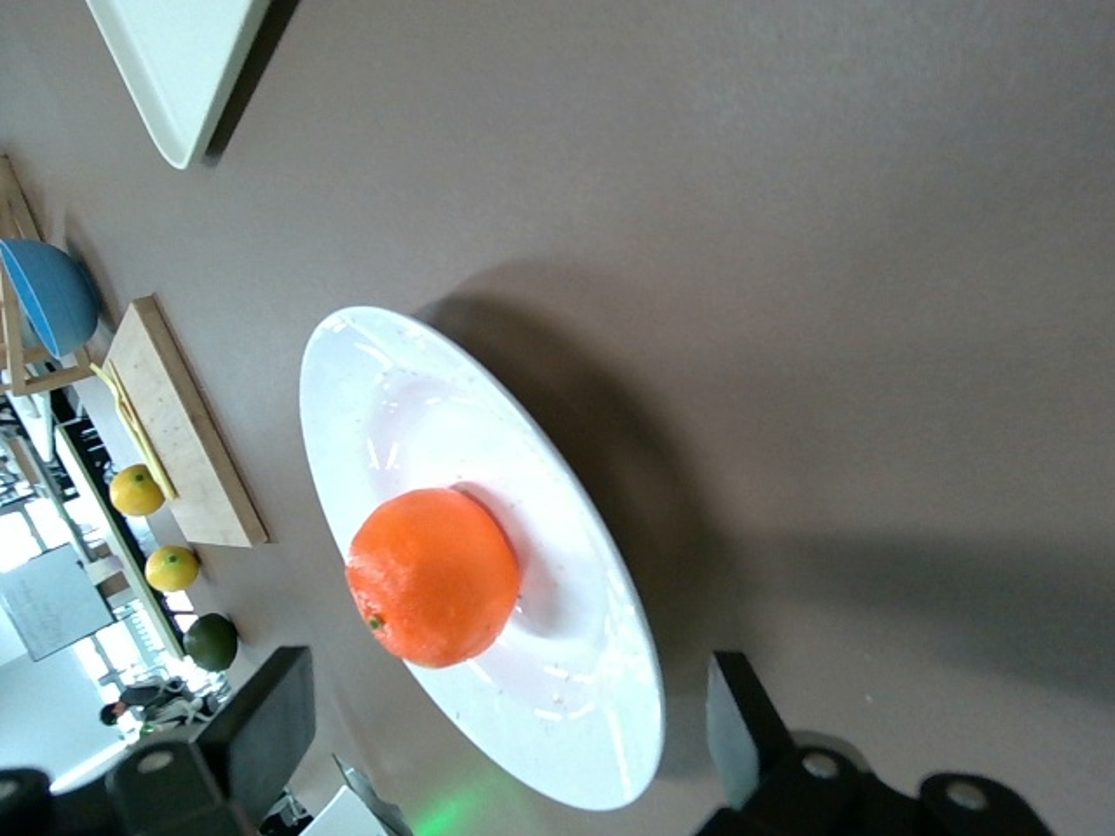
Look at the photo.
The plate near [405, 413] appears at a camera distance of 12 inches.
